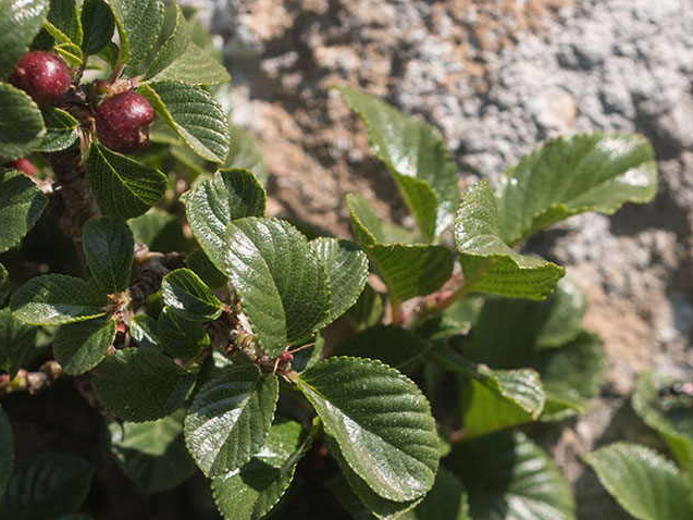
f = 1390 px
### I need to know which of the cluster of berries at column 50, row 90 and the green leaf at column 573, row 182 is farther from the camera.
green leaf

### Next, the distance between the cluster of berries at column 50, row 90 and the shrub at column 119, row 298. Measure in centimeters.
3.6

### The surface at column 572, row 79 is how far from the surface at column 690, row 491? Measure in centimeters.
8.2

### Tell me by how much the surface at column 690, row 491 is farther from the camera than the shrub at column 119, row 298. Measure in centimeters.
4.3

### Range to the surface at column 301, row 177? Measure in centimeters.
27.6

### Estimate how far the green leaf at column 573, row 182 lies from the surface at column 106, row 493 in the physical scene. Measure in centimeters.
11.1

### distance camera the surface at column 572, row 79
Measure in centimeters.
27.3

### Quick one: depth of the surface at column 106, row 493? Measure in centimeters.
28.3

